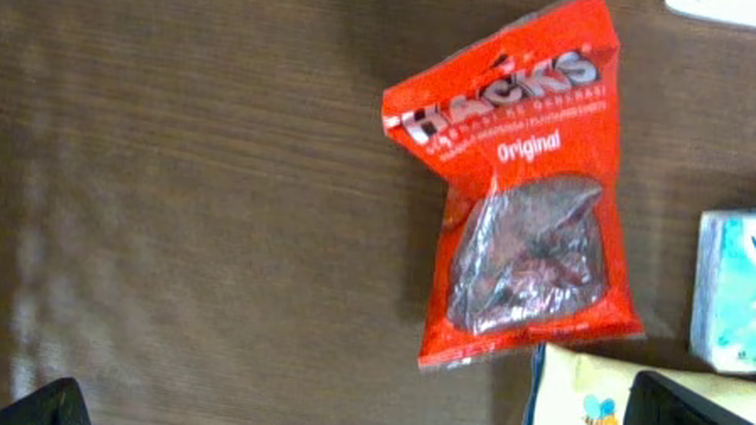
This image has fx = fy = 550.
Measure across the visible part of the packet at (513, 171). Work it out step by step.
True span ~ 14.2 cm
Edge pixels: (493, 35), (539, 341)
Span in pixels = sqrt((539 - 493)**2 + (341 - 35)**2) = 309 px
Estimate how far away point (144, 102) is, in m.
0.286
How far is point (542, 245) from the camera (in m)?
0.241
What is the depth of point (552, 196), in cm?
23.3
